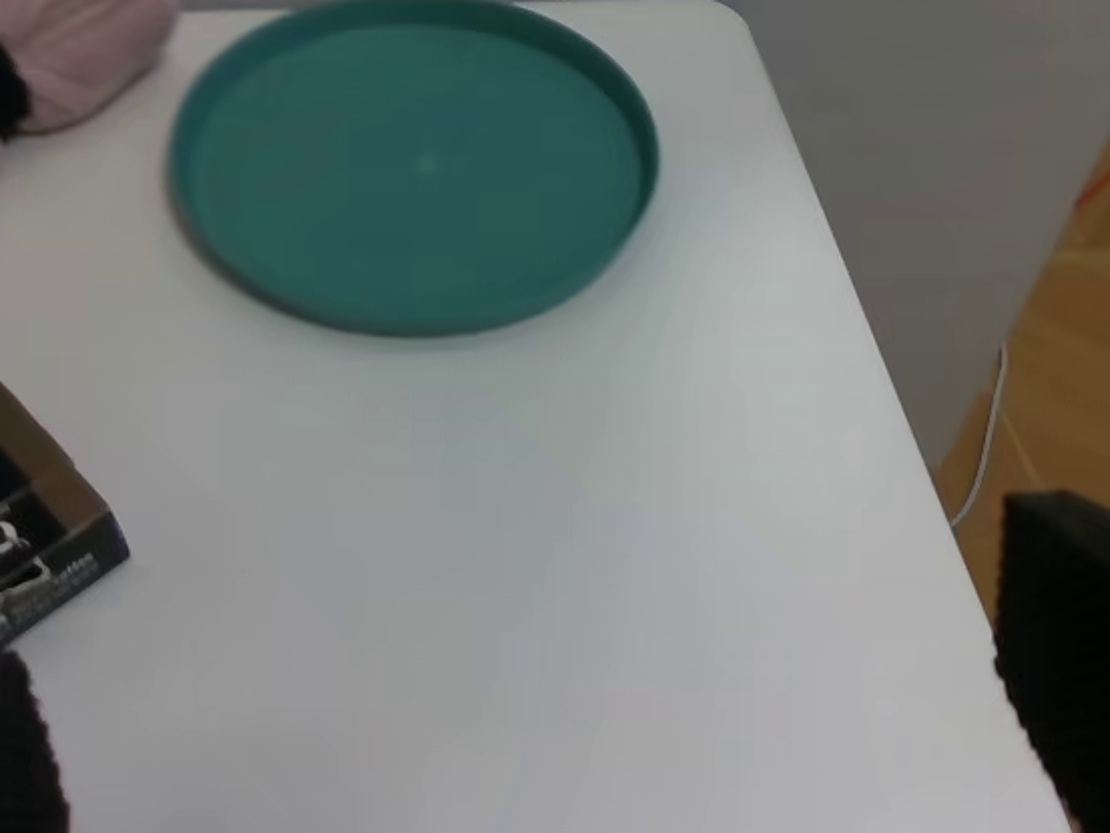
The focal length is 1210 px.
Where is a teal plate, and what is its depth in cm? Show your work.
Pixel: (414, 161)
Opposite edges: (167, 166), (659, 166)
Span in the image = 659 - 167 = 492 px
Actual span: about 19.7 cm
Distance from the camera = focal length * actual span / span in the image = 1210 * 19.7 / 492 = 48.4 cm
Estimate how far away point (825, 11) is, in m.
0.649
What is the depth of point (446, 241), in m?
0.479
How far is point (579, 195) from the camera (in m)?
0.502
